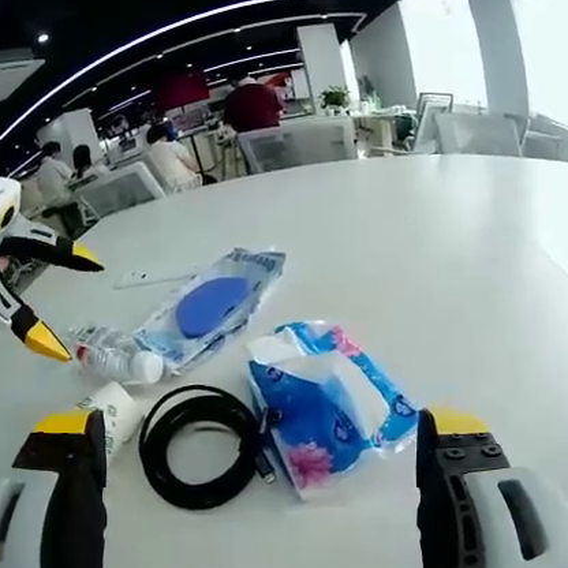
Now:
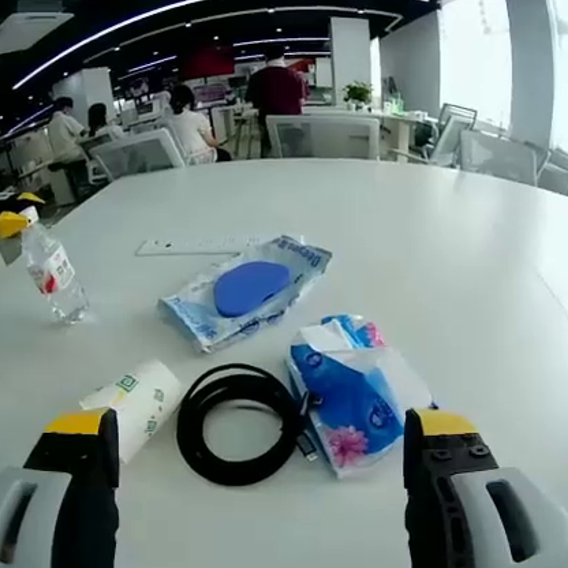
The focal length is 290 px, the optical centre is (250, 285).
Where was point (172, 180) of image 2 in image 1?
[154, 211]
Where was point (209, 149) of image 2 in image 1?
[195, 176]
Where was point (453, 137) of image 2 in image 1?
[430, 122]
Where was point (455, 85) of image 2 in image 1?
[429, 74]
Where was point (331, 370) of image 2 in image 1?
[290, 383]
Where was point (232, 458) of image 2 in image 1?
[194, 481]
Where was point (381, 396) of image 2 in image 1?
[339, 407]
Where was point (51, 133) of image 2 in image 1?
[41, 179]
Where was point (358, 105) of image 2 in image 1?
[336, 110]
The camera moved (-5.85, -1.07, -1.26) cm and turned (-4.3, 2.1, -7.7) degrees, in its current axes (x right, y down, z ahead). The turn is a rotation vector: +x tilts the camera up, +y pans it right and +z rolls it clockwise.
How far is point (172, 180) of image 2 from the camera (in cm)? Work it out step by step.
In image 1: (154, 211)
Lens distortion: too large to triangulate
Depth by eye ≈ 88.0 cm
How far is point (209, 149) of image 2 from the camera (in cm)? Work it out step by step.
In image 1: (195, 176)
Lens distortion: too large to triangulate
Depth by eye ≈ 190.1 cm
